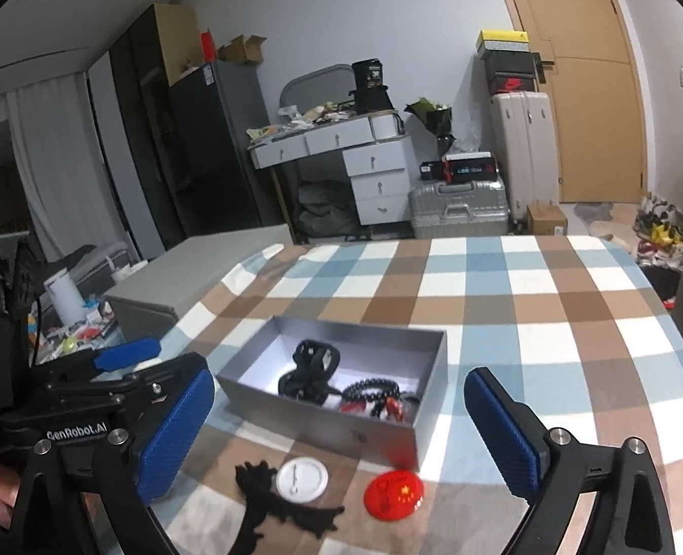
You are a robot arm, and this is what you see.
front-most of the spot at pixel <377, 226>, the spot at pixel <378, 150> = the spot at pixel <378, 150>
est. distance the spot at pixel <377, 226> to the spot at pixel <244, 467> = 1.7 m
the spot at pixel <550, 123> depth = 1.1 m
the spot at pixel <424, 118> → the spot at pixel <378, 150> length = 0.4 m
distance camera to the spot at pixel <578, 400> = 0.2 m
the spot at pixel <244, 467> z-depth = 0.2 m
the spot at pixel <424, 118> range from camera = 1.6 m
